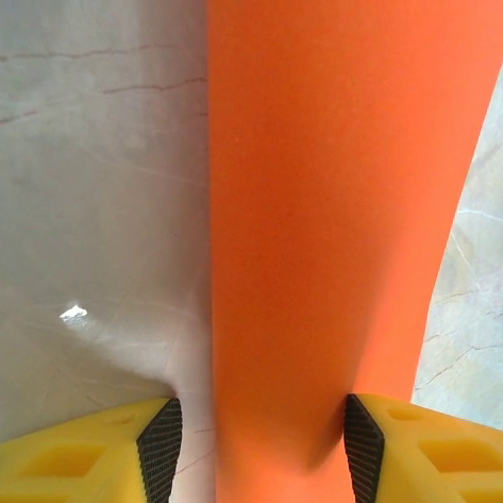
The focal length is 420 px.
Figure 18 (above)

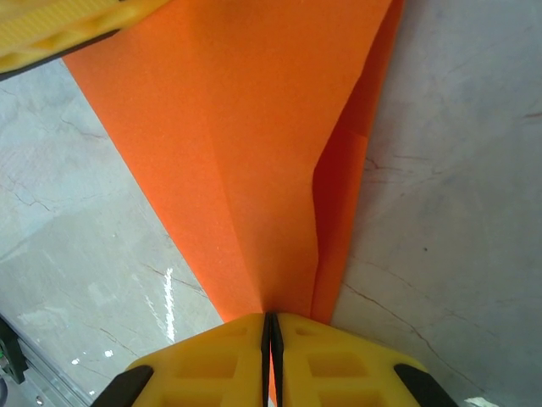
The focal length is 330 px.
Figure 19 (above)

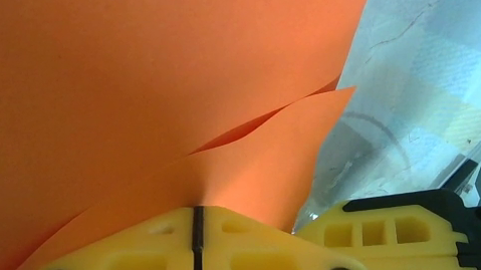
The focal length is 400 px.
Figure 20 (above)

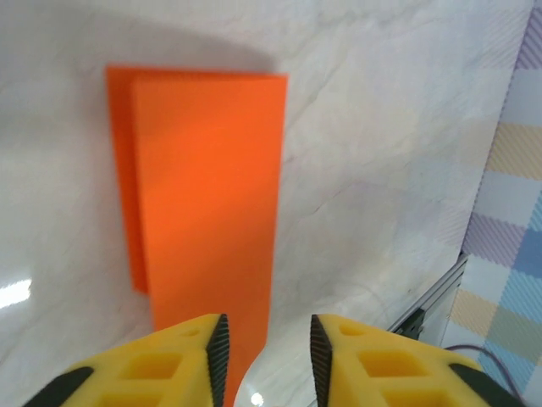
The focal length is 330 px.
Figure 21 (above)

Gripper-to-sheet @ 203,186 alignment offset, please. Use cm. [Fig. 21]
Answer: Adjust 2.8 cm left and 1.6 cm up.
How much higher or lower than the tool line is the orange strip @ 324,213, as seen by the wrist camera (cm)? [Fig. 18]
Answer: Moving 4.4 cm up aligns it.
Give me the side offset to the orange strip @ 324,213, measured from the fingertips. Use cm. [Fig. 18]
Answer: 1.3 cm right, more or less.
